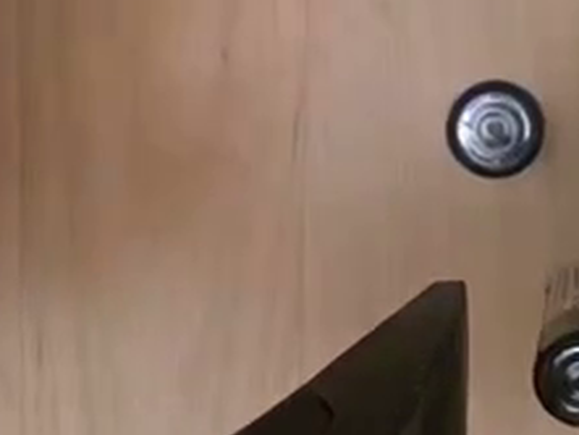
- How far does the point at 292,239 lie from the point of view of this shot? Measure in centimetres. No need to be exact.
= 14
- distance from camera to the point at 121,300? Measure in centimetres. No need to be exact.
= 15
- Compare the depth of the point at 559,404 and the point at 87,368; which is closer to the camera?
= point at 559,404
